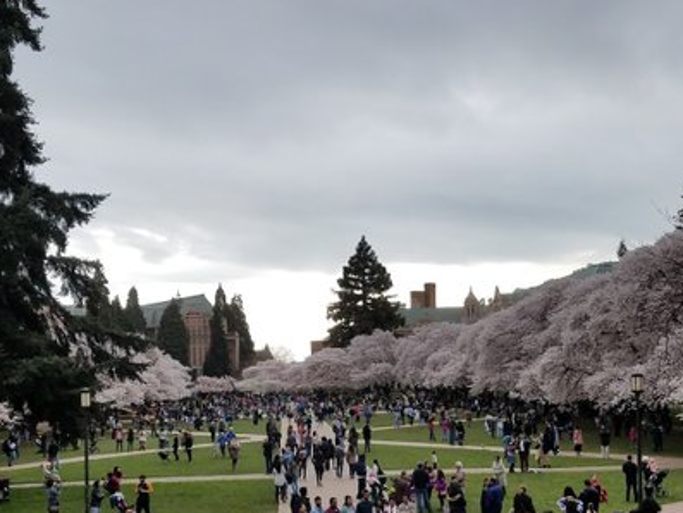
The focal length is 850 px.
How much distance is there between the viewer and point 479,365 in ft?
207

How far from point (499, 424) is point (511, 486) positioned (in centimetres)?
2189

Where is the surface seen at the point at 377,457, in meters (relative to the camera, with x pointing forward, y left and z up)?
(38.56, -1.63, -9.13)

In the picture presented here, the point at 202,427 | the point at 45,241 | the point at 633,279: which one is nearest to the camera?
the point at 45,241

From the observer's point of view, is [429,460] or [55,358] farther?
[429,460]

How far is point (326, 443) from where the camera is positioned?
31982 millimetres

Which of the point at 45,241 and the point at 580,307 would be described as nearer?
the point at 45,241

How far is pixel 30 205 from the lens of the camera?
27.8 m

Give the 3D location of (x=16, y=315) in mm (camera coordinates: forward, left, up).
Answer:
(28503, 11138, -2031)

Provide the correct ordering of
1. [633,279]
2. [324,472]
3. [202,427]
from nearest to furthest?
1. [324,472]
2. [633,279]
3. [202,427]

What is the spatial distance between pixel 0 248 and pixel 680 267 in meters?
22.9

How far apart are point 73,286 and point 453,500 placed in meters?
15.8

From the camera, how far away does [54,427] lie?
1078 inches

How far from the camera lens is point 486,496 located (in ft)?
63.4

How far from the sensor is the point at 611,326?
143 ft

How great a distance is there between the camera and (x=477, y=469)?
1323 inches

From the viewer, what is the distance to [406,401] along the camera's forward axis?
255 ft

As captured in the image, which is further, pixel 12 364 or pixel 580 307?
pixel 580 307

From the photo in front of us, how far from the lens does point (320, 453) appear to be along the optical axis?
3035cm

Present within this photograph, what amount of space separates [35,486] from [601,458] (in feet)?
74.9

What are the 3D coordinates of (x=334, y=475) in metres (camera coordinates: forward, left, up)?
(32.90, 0.27, -8.55)

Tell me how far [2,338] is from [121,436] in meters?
23.9

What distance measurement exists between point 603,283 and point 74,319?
31414 millimetres
